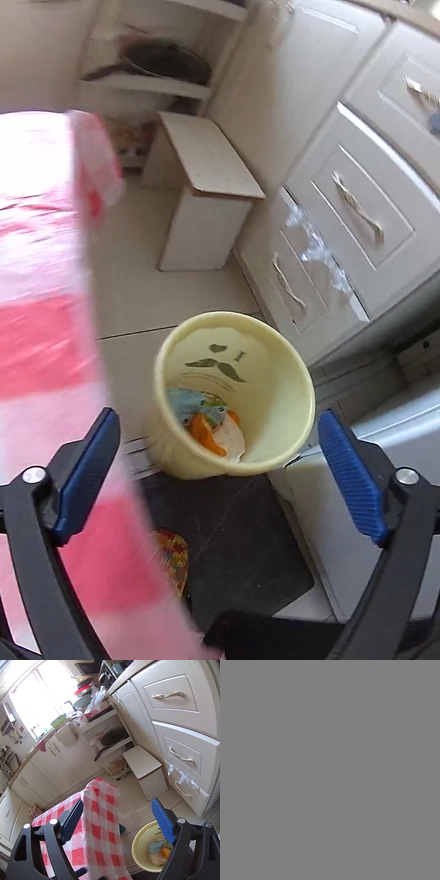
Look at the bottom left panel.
Tell me how far into the scene the bin near (x=140, y=849) sits, measured from the camera. Answer: 31.9 cm
Check if the white stool near (x=144, y=763) is closer to camera than point (x=69, y=756). Return a boolean. Answer: true
how far away is point (x=85, y=794) from the camera in this shot Answer: 43.6 cm
Compute the depth of point (x=159, y=755) in camera coordinates. Answer: 55.7 cm
Give me the depth of point (x=80, y=696). Answer: 103.9 cm
In this image, which is closer: point (x=127, y=735) or point (x=34, y=744)? Answer: point (x=127, y=735)
Can you measure the bin near (x=140, y=849) to the white stool near (x=144, y=763)? Answer: 50.1 cm
What's the depth to point (x=176, y=720)? Answer: 25.0 cm
